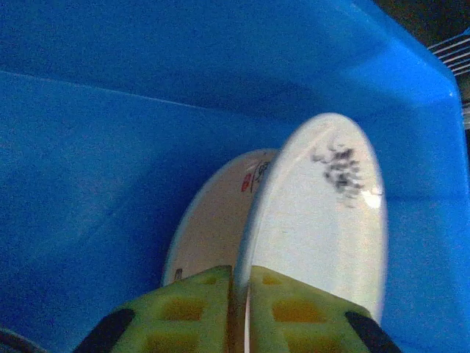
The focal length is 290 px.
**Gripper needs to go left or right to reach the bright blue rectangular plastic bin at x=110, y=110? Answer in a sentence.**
To reach the bright blue rectangular plastic bin at x=110, y=110, the hand has to go left.

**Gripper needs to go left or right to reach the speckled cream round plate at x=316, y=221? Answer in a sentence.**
To reach the speckled cream round plate at x=316, y=221, the hand has to go right.

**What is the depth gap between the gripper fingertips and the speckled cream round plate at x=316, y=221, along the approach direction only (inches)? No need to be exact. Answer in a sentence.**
The along-axis distance from the fingertips to the speckled cream round plate at x=316, y=221 works out to 2 in.

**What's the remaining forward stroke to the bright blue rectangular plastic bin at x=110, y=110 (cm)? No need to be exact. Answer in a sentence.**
The approach-axis offset between the TCP and the bright blue rectangular plastic bin at x=110, y=110 is 6 cm.

